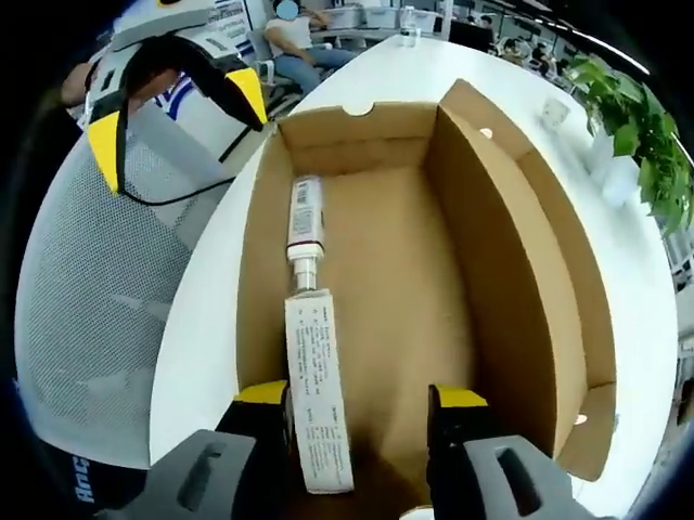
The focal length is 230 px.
line length the surface at (384, 215) to the white carton seen at (317, 401) (centimetres): 17.3
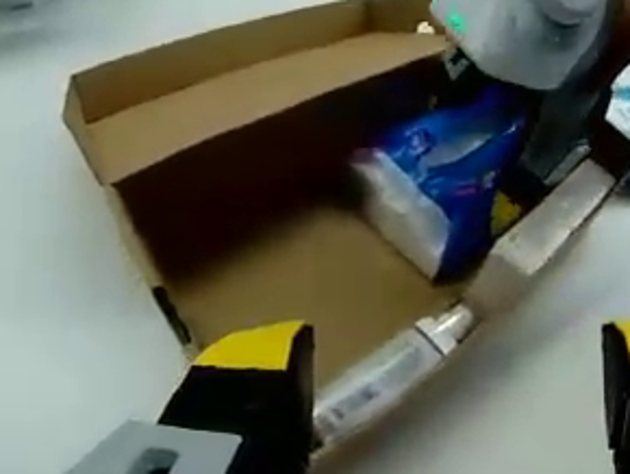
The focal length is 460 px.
line length the surface at (237, 46) to the surface at (392, 98) (centimetres): 15.4
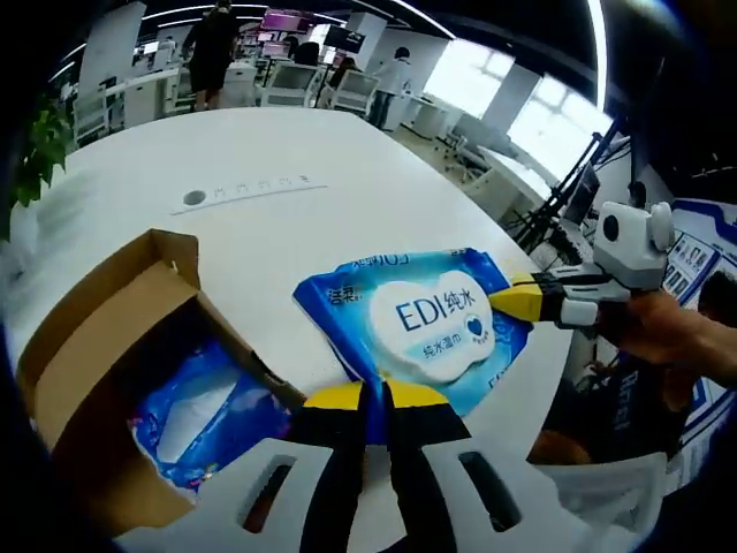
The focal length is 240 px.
line length the wipes pack seen at (420, 318) to the round white bench seen at (346, 151) (centimetres): 57.9
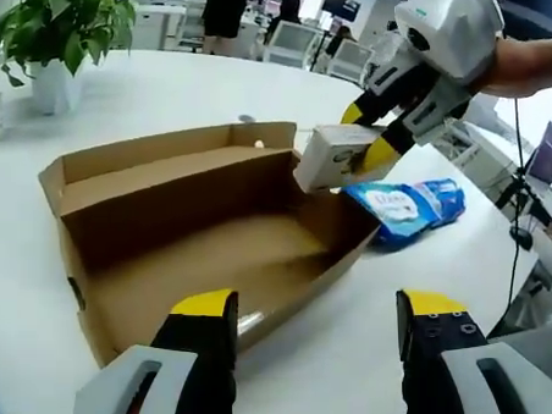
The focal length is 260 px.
line length the open cardboard shoe box seen at (182, 237) to the small white printed carton seen at (338, 154) (centimetres): 20.2
